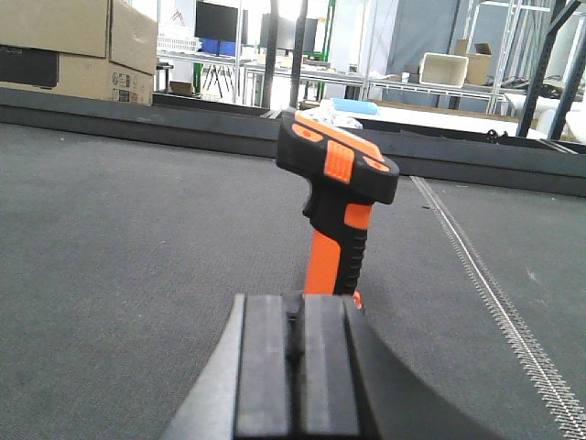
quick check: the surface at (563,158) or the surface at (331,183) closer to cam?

surface at (331,183)

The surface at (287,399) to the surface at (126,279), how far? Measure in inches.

16.0

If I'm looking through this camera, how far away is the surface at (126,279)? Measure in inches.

17.8

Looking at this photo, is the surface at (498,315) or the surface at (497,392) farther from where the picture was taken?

surface at (498,315)

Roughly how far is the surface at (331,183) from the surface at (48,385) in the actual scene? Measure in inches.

9.4

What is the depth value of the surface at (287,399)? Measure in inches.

3.3

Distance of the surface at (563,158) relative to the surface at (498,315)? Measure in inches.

23.9

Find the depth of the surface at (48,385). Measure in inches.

12.2

